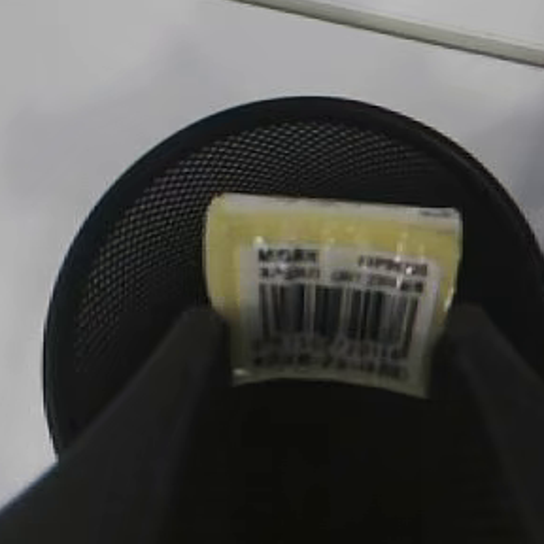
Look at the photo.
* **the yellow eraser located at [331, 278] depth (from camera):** 111 millimeters
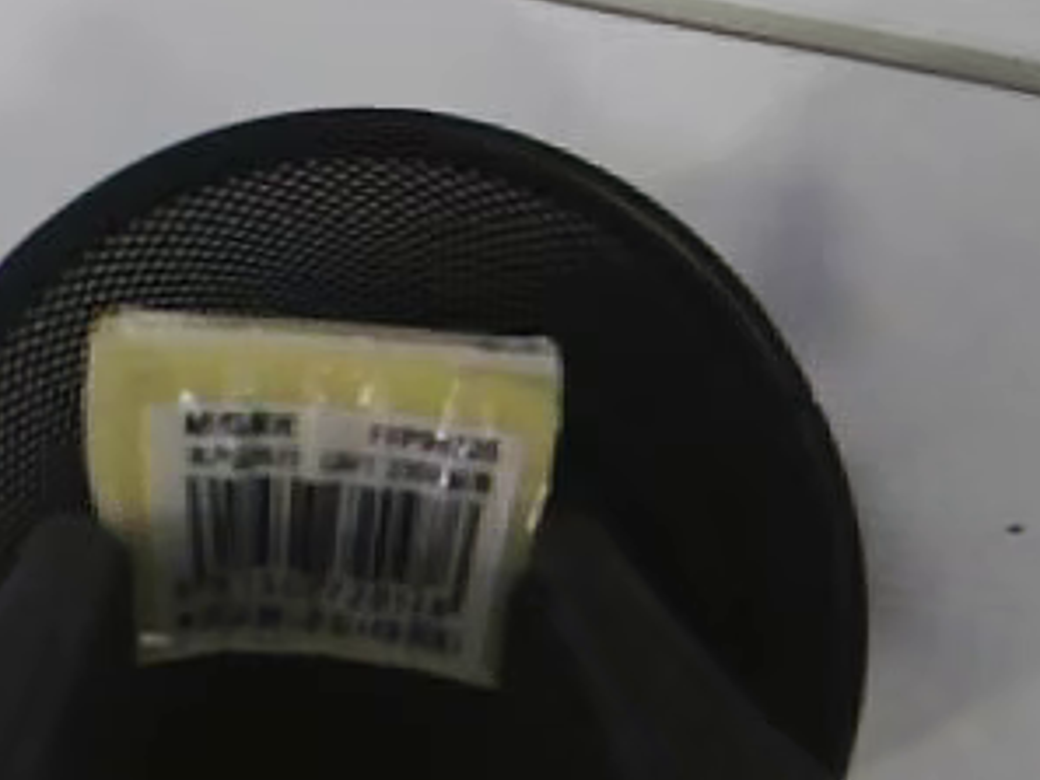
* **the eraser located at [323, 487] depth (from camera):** 110 millimeters
